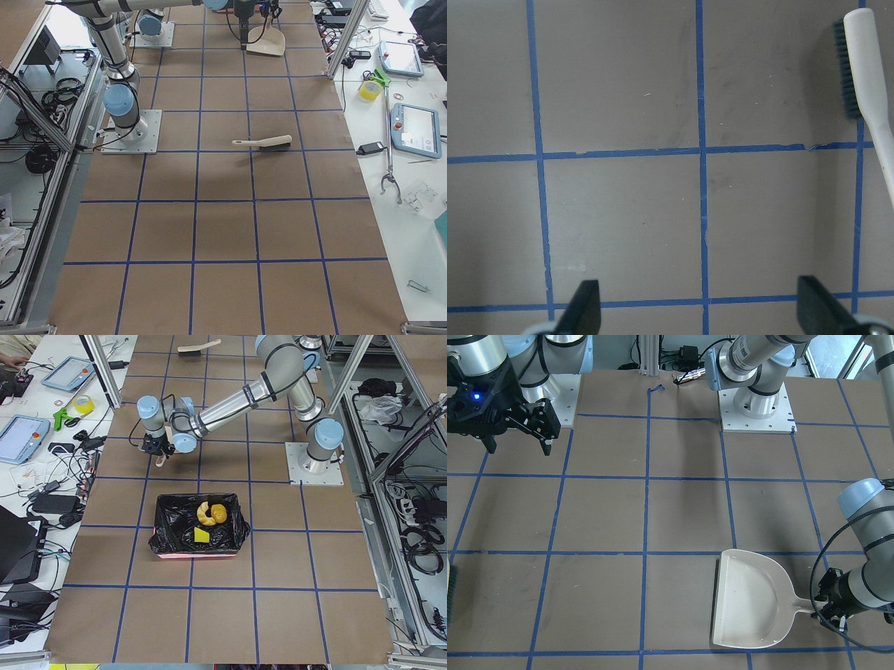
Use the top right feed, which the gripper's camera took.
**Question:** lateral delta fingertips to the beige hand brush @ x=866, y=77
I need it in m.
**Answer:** 0.239 m to the right.

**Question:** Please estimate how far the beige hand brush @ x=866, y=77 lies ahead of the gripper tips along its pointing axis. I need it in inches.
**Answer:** 11.0 in.

